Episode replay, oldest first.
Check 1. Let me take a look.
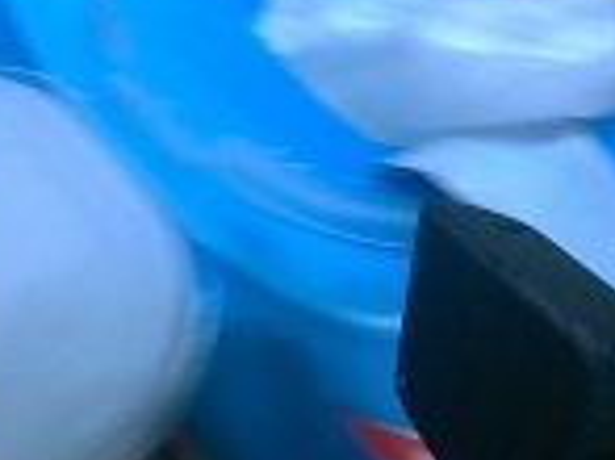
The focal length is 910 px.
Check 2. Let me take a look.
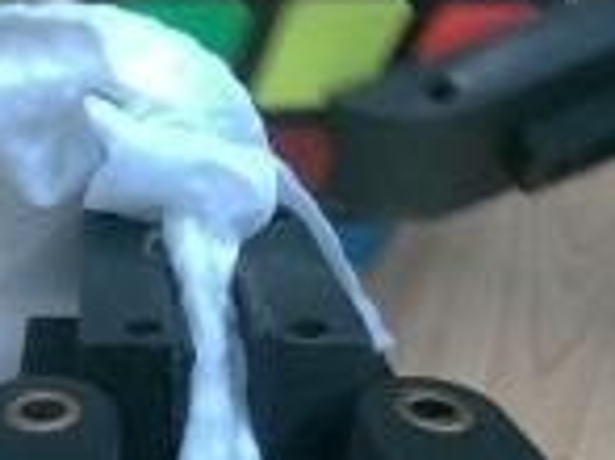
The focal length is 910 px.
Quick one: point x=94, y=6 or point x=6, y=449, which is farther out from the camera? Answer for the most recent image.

Point x=94, y=6 sits farther back.

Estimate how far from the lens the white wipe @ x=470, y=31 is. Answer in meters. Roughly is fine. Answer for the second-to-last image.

Depth: 0.17 meters.

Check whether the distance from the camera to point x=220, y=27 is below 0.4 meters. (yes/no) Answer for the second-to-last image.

yes

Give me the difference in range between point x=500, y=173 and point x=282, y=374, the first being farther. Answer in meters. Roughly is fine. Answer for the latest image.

By about 0.04 meters.

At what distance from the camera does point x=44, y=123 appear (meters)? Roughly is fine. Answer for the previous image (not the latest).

Looks like 0.16 meters.

